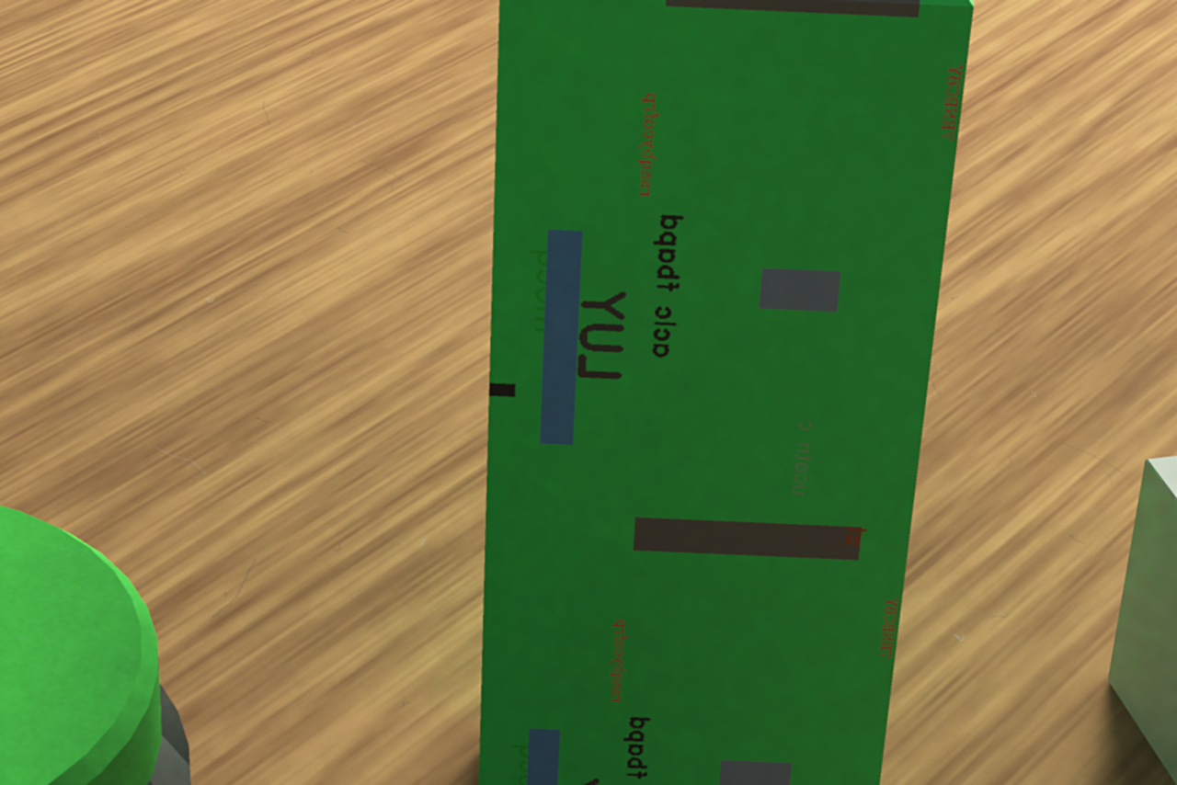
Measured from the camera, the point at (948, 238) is 29.9in away.
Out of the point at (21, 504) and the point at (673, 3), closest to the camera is the point at (673, 3).
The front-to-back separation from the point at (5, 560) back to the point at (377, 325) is 13.0in.
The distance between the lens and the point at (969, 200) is 30.7in.
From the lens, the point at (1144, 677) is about 22.9in away.
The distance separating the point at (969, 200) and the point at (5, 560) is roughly 17.5in.
